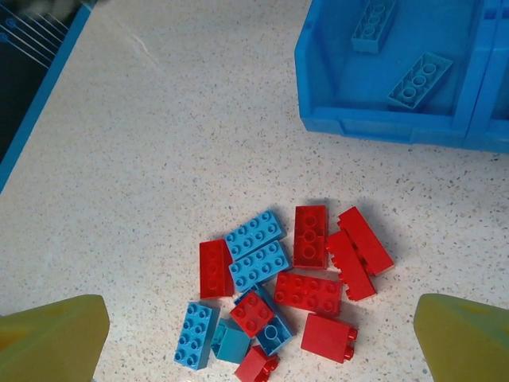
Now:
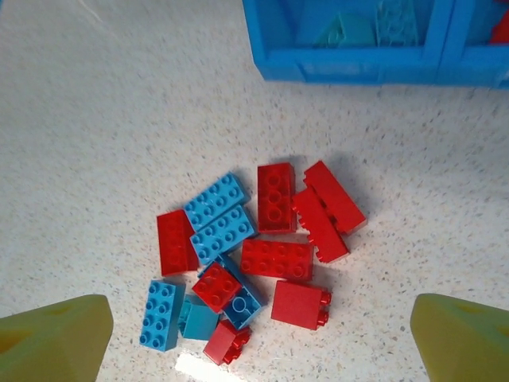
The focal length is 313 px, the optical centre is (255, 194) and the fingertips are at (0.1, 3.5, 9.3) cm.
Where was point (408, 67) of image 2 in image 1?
[438, 132]
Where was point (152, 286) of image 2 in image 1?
[190, 307]
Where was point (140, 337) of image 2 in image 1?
[175, 354]
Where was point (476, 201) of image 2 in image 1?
[499, 256]
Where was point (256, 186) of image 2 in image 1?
[293, 224]
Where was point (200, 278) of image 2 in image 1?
[237, 304]
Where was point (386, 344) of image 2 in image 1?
out of view
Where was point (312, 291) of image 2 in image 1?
[340, 326]
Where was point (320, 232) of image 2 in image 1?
[351, 272]
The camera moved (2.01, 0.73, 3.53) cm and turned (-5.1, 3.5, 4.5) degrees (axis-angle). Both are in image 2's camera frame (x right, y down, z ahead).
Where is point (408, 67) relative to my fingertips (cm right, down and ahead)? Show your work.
In image 1: (438, 132)
Lens distortion: small
Without the rotation = (438, 132) rotated by (5.1, -3.5, -4.5) degrees = (411, 92)
Disparity in y = 92 - 67 = 25 px
Pixels from centre = 92 - 194 = -102 px
Depth = (focal length · move down - pixels from centre · move ahead) / disparity = (313 · 0.73 - (-102) · 3.53) / 25 = (228.49 - (-360.06)) / 25 = 588.55 / 25 = 23.5 cm
Right of the camera ≈ 11.6 cm
Down from the camera ≈ -9.7 cm
From the fingertips = (right, down, depth) - fingertips = (11.6, -9.7, 23.5) - (0.1, 3.5, 9.3) = (11.5, -13.2, 14.2) cm
Between the fingers? no
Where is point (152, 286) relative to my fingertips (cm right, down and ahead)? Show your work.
In image 1: (190, 307)
Lens distortion: small
Without the rotation = (190, 307) rotated by (5.1, -3.5, -4.5) degrees = (180, 283)
Disparity in x = 180 - 152 = 28 px
Pixels from centre = 180 - 255 = -75 px
Depth = (focal length · move right - pixels from centre · move ahead) / disparity = (313 · 2.01 - (-75) · 3.53) / 28 = (629.13 - (-264.75)) / 28 = 893.88 / 28 = 31.9 cm
Right of the camera = (x - centre x) · depth / focal length = (152 - 255) · 31.9 / 313 = -10.5 cm
Down from the camera = (y - centre y) · depth / focal length = (286 - 194) · 31.9 / 313 = 9.4 cm
From the fingertips = (right, down, depth) - fingertips = (-10.5, 9.4, 31.9) - (0.1, 3.5, 9.3) = (-10.6, 5.9, 22.6) cm
Between the fingers? no
